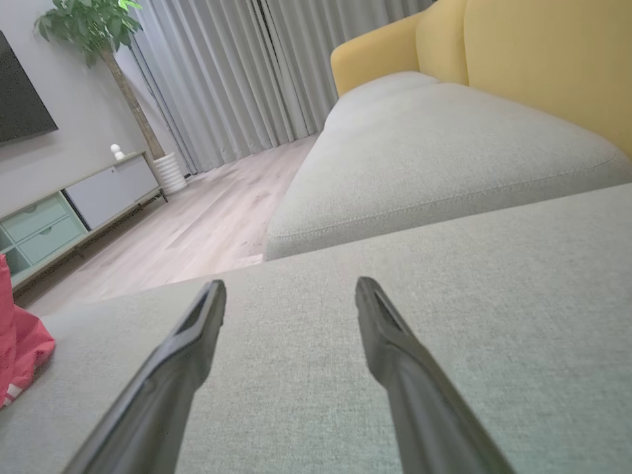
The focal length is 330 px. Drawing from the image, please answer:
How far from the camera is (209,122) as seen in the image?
362.0 centimetres

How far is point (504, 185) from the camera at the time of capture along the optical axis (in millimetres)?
465

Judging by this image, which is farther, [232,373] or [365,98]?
[365,98]

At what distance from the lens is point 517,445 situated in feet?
0.440

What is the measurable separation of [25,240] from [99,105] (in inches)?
66.34

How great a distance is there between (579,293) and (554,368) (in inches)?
2.49

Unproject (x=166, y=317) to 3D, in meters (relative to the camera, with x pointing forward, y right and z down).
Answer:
(0.322, -0.157, 0.085)

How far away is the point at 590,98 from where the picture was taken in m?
0.570

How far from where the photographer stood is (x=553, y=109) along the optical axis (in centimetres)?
69.5

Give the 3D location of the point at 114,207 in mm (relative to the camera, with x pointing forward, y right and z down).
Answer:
(2320, -1508, -229)

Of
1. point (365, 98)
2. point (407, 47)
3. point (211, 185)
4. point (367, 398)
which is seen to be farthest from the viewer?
point (211, 185)

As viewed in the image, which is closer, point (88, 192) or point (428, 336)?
point (428, 336)

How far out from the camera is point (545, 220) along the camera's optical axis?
292 millimetres

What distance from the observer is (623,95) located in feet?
1.603

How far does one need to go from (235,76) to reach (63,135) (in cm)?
173.7

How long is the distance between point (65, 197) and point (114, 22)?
65.56 inches

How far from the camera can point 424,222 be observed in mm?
488

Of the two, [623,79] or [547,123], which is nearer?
[623,79]

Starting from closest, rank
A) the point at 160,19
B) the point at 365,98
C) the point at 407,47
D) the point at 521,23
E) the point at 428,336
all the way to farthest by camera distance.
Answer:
the point at 428,336 < the point at 521,23 < the point at 365,98 < the point at 407,47 < the point at 160,19

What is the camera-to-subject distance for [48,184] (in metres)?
2.198

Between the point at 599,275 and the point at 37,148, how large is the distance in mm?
3021

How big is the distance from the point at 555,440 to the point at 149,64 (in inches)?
166.95

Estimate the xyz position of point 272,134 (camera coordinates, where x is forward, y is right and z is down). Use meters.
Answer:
(3.600, -0.477, -1.110)
